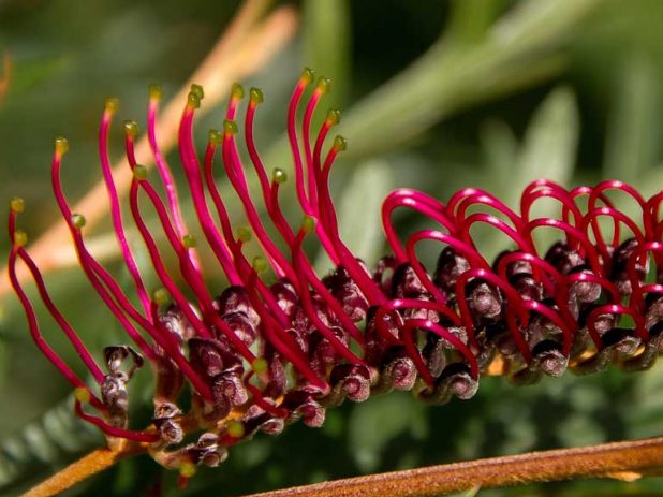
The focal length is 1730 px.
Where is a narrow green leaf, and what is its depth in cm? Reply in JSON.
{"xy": [535, 156], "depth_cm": 19.7}
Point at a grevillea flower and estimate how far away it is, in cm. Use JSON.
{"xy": [401, 296], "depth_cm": 14.4}
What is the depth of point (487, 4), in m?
0.203
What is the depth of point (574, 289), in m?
0.143
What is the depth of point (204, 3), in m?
0.266
